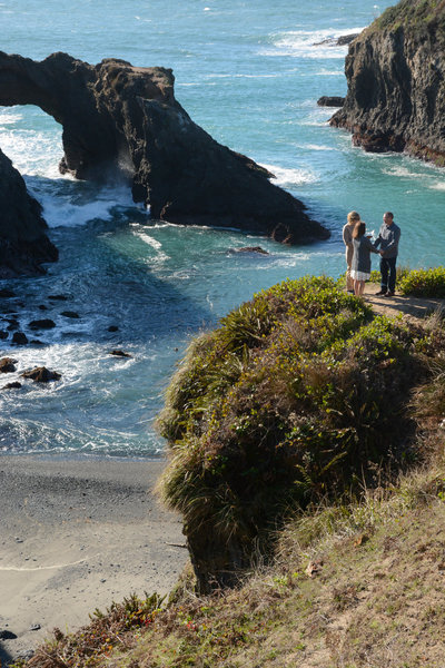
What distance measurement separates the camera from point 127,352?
80.9 feet

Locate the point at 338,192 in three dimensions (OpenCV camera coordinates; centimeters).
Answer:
(642, -783, 4241)

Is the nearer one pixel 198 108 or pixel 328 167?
pixel 328 167

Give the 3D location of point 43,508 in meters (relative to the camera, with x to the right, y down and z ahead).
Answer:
(-3.73, 3.64, 16.05)

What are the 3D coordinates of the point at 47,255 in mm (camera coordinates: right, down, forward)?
(-7724, -3458, 33875)

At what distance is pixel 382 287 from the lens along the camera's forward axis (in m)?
15.1

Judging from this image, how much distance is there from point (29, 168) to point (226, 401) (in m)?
39.6

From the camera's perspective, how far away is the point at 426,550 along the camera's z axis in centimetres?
824

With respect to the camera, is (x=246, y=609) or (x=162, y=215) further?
(x=162, y=215)

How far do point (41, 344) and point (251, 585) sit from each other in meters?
17.4

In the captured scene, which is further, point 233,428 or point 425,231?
point 425,231

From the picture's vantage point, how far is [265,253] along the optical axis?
33.9 meters

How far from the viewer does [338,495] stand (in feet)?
33.3

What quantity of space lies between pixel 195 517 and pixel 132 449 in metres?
8.62

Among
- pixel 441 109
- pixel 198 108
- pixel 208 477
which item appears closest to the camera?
pixel 208 477

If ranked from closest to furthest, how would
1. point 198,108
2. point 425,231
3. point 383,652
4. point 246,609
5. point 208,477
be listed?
point 383,652, point 246,609, point 208,477, point 425,231, point 198,108

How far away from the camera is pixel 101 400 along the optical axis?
2148cm

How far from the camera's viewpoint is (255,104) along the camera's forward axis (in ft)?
210

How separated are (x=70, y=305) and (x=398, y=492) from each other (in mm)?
21195

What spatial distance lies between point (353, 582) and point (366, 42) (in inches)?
1910

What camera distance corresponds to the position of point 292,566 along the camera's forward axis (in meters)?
9.26

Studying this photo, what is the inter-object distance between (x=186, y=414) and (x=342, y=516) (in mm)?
3491

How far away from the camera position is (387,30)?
48.3m
